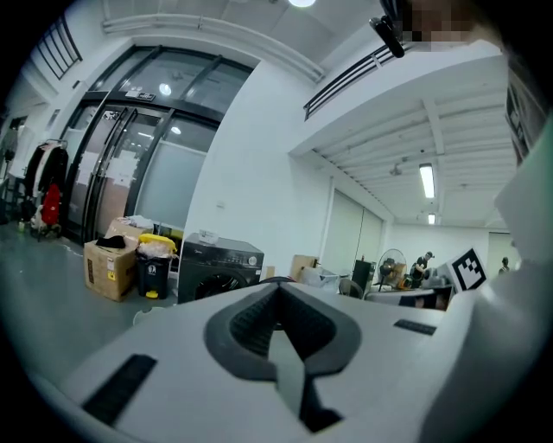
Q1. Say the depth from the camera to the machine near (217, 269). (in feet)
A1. 2.7

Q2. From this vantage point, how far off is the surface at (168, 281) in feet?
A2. 4.6

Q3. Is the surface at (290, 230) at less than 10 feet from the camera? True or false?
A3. True.

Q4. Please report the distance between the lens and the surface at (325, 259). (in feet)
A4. 9.0

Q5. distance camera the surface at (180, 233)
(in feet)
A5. 5.9

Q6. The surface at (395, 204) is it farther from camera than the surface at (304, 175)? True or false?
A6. True.

